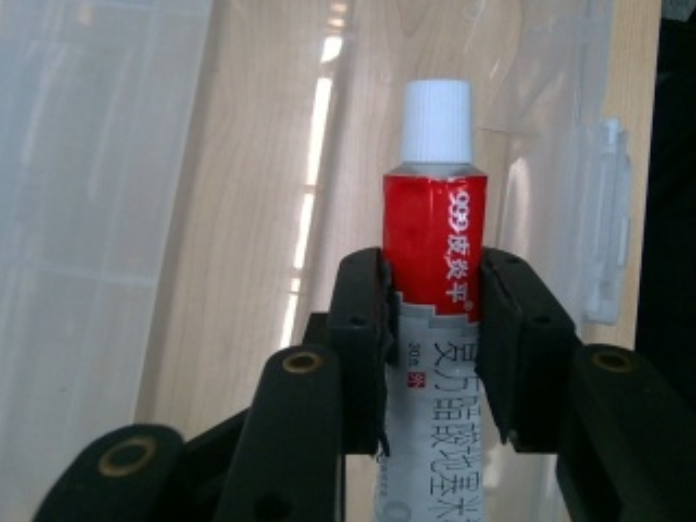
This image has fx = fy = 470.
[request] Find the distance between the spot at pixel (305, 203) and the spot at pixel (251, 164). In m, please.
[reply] ~0.036m
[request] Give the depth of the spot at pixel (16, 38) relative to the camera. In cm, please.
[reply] ~26.9cm
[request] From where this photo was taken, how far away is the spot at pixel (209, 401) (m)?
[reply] ~0.245m
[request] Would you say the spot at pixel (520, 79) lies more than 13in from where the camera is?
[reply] no
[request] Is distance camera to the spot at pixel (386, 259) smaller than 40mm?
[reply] no
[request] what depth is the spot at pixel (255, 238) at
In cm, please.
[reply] ~25.0cm
